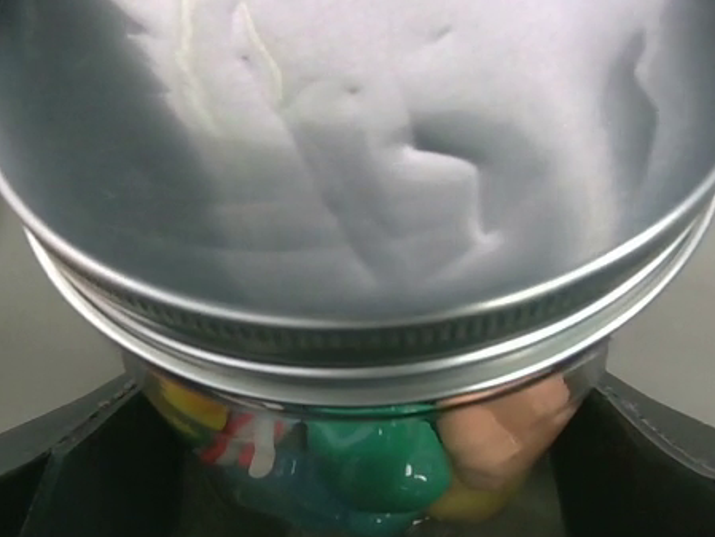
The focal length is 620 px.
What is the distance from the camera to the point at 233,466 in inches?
3.90

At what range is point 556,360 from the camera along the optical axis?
71 mm

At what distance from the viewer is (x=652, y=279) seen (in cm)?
6.9

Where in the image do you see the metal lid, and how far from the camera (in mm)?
(370, 134), 65 mm

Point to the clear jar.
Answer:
[551, 413]

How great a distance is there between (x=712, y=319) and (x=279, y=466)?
10.5cm

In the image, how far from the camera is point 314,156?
0.211ft

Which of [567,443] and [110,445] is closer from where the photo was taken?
[110,445]

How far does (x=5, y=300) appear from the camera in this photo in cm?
14.7

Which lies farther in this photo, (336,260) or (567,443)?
(567,443)

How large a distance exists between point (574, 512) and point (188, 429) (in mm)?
77

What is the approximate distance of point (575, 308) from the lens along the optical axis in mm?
63

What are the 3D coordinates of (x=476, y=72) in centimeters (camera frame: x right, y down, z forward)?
(1.3, -2.1, 6.8)

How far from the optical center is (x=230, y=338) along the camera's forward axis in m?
0.061

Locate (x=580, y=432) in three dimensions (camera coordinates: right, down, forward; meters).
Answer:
(0.043, 0.031, 0.118)

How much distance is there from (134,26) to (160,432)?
0.262 feet

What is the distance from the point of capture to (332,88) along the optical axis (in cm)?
6.8

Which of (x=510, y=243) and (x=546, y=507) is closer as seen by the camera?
(x=510, y=243)

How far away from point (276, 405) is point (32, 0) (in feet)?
0.184
